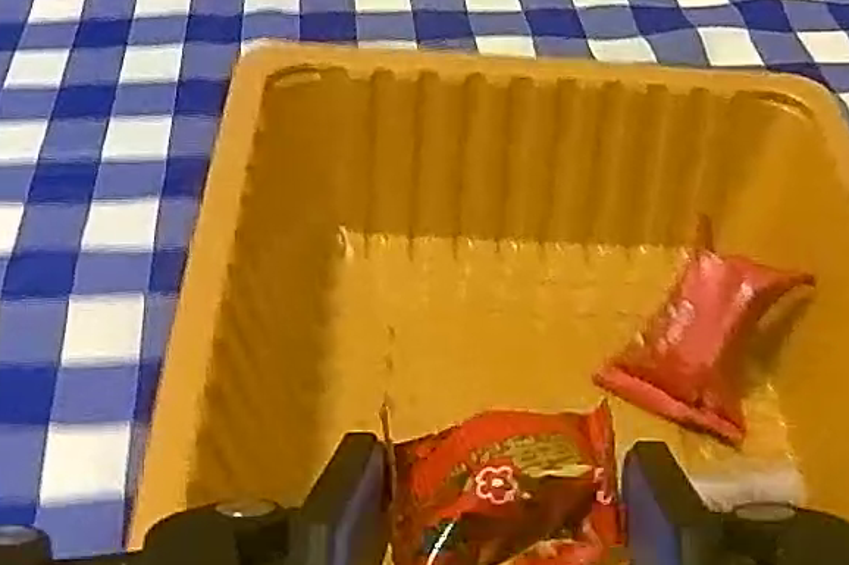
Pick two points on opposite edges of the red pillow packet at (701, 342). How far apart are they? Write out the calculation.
Physical size ≈ 5.8 cm
Opposite edges: (664, 417), (744, 257)
Size in the image = sqrt((744 - 664)^2 + (417 - 257)^2) = 179 px
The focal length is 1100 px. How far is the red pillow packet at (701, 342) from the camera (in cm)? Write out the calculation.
Depth = focal length * physical size / size in the image = 1100 * 5.8 / 179 = 35.6 cm
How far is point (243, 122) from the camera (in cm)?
34.5
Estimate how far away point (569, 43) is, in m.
0.522
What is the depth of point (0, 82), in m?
0.459
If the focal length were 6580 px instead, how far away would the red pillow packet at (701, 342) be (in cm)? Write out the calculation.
Depth = focal length * physical size / size in the image = 6580 * 5.8 / 179 = 213.2 cm
